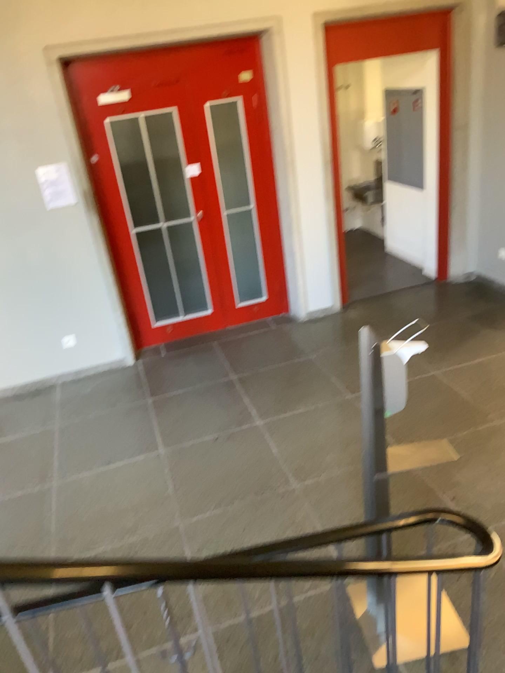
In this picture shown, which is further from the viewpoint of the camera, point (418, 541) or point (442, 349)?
point (442, 349)

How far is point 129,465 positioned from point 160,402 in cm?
73

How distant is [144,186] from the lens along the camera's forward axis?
458 cm

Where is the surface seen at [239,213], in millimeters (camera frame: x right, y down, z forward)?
(-105, -1016, 4898)

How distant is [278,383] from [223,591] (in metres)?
1.93

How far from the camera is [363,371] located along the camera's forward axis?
194 centimetres

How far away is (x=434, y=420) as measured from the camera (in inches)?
138

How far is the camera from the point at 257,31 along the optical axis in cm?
424

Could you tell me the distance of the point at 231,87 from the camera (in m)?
4.46

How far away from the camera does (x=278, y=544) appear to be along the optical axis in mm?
1197

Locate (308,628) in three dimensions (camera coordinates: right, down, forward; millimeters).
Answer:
(233, 1236, 2314)

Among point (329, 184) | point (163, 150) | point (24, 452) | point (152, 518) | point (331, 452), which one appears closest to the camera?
point (152, 518)

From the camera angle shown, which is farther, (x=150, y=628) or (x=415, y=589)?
(x=150, y=628)

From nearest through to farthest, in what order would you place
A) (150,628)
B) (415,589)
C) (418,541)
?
(415,589) → (150,628) → (418,541)

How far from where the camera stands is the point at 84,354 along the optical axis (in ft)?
15.5

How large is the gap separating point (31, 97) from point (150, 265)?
5.14ft

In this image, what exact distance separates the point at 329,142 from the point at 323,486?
2.89 meters

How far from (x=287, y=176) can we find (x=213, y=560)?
398 cm

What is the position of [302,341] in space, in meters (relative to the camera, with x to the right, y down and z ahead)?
(0.44, 0.11, 4.81)

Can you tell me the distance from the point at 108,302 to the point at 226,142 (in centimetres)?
165

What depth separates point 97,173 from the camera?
4.33m

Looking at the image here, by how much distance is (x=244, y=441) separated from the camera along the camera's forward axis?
142 inches
